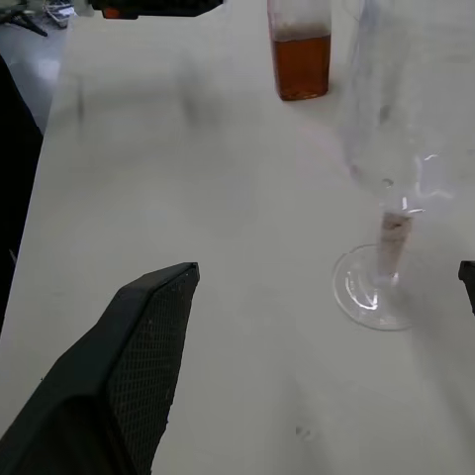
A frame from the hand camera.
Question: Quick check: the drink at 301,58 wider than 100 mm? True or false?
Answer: False

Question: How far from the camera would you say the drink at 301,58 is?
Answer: I'd estimate 363 mm.

